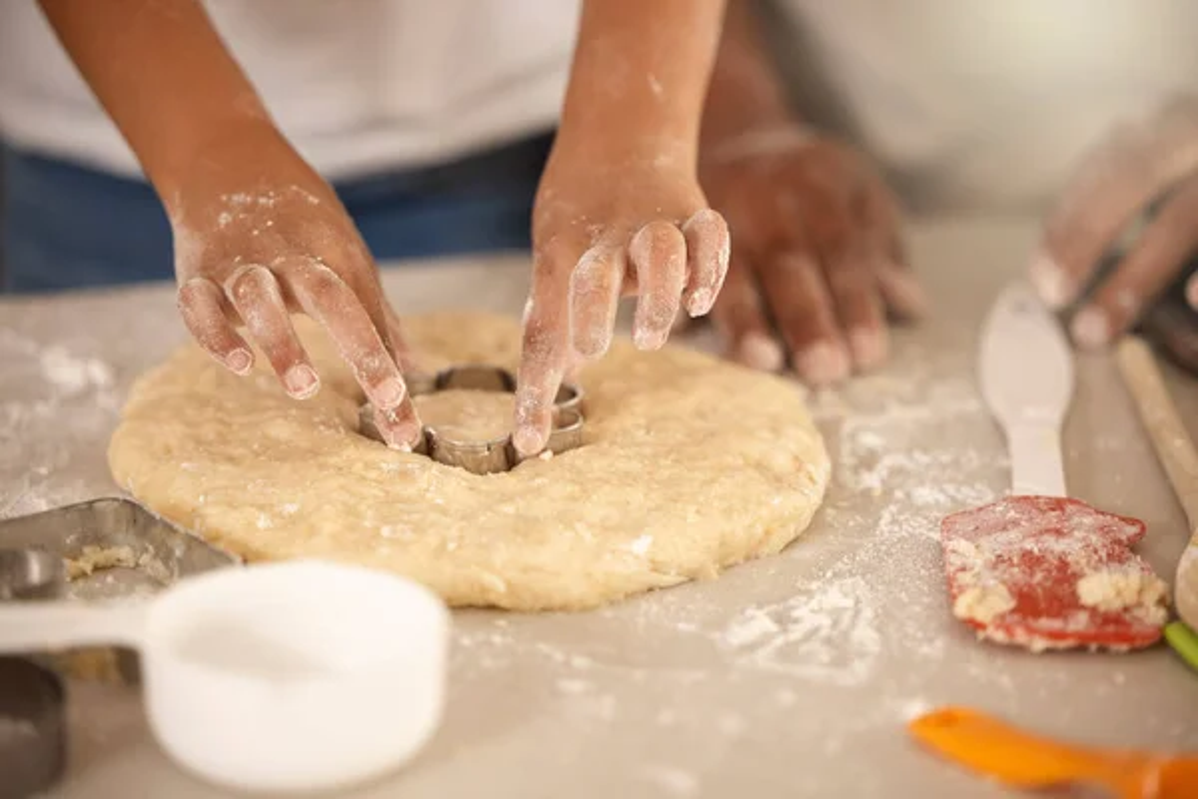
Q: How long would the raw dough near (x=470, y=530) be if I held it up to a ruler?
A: In real life, the raw dough near (x=470, y=530) is about 0.237 metres long.
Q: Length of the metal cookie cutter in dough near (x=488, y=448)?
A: The longest visible dimension of the metal cookie cutter in dough near (x=488, y=448) is 0.078 metres.
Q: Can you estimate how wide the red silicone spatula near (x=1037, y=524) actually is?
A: The real-world width of the red silicone spatula near (x=1037, y=524) is close to 0.064 metres.
